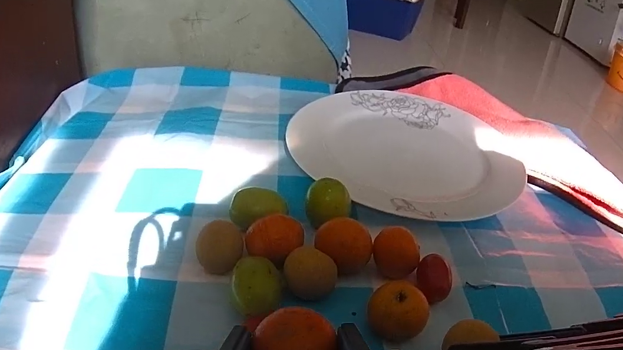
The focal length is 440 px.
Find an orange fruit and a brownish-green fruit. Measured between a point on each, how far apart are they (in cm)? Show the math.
Orange fruit: at (341, 238), depth: about 24.3 cm
Brownish-green fruit: at (308, 270), depth: about 22.9 cm
Difference across the image: about 2.5 cm
Depth difference = 24.3 - 22.9 = 1.4 cm
Total distance = sqrt(difference across the image^2 + depth difference^2) = sqrt(2.5^2 + 1.4^2) = 2.9 cm
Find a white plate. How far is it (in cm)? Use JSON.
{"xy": [406, 155], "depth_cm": 35.9}
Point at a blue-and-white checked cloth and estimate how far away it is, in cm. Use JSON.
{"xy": [66, 262], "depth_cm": 24.6}
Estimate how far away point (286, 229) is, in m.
0.246
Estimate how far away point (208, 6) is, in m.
0.434
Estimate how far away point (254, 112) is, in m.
0.416
